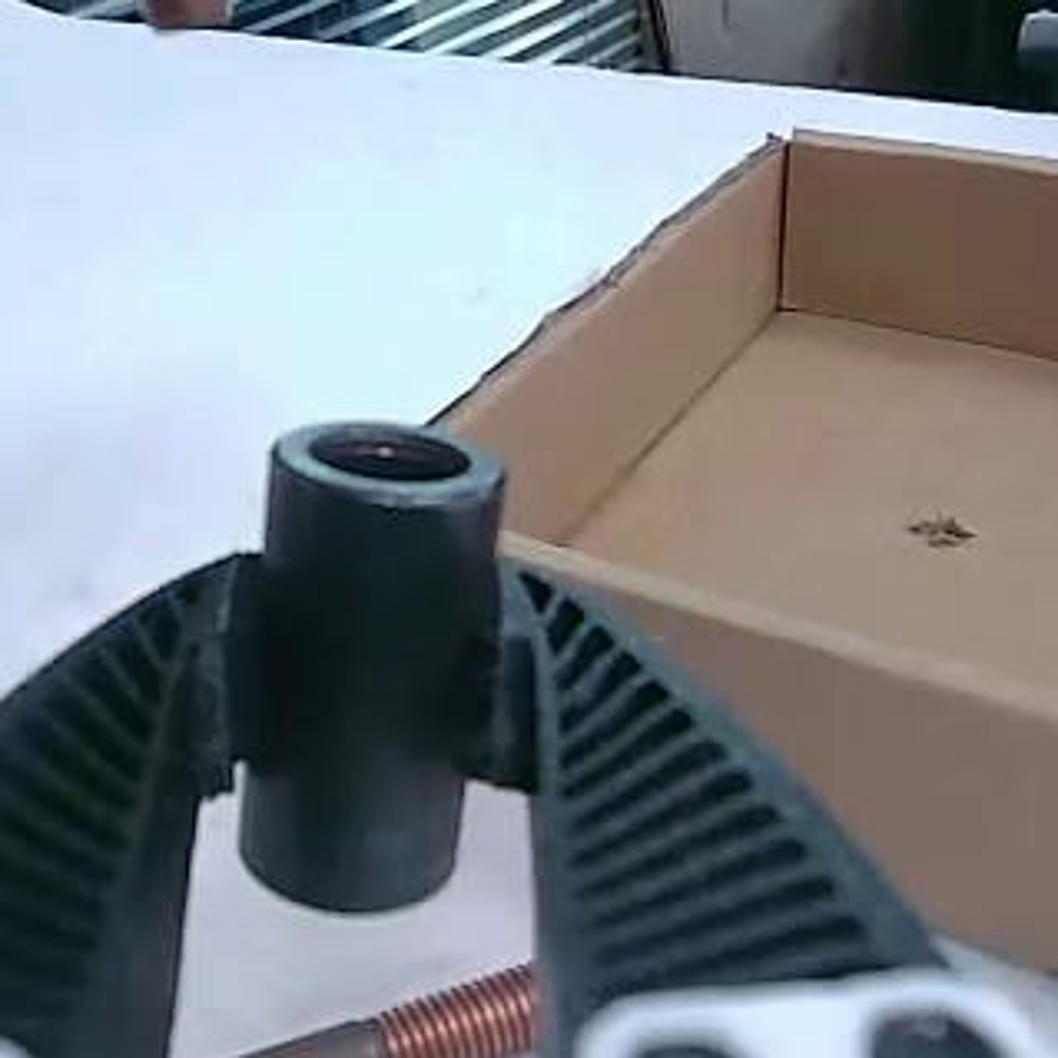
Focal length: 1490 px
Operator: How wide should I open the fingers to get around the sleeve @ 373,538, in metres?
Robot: 0.021 m
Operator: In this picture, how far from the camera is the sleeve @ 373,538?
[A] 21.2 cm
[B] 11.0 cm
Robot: B
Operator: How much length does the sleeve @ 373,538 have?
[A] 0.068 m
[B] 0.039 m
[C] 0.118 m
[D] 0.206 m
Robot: B
